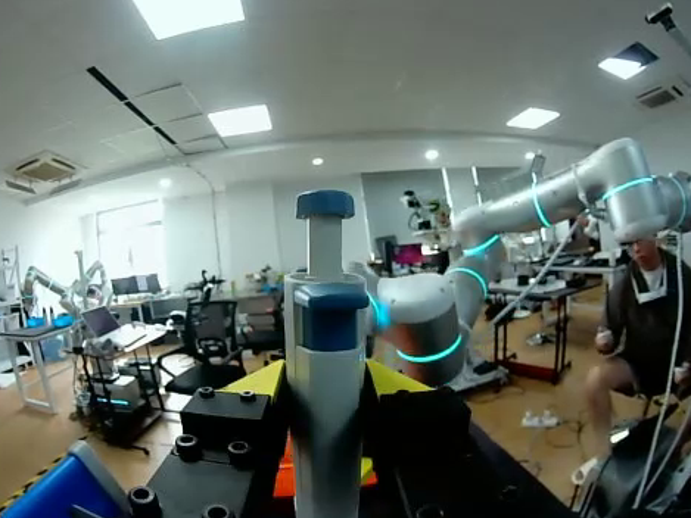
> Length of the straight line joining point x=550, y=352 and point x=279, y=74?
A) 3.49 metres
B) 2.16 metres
A
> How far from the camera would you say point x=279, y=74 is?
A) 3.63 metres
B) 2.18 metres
B
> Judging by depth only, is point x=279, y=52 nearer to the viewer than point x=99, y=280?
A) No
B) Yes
B
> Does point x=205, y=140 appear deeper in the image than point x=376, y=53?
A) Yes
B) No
A
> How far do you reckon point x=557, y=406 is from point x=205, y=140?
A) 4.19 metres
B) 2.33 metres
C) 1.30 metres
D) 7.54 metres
A
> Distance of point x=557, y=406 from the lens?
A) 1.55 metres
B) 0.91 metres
A
